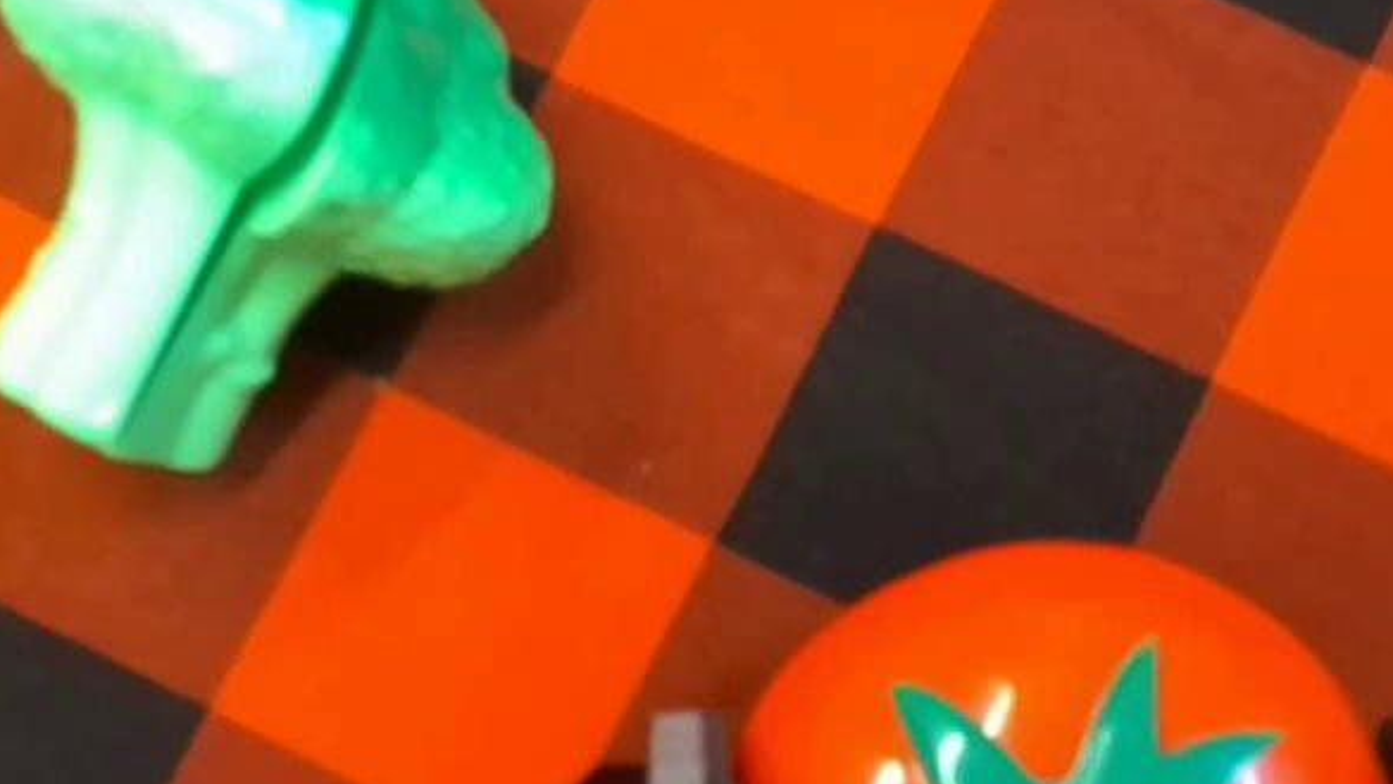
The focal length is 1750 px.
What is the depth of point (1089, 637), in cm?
15.3
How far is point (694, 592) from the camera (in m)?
0.19
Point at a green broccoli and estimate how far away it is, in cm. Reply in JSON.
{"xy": [239, 5], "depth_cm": 14.7}
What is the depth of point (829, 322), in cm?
19.7
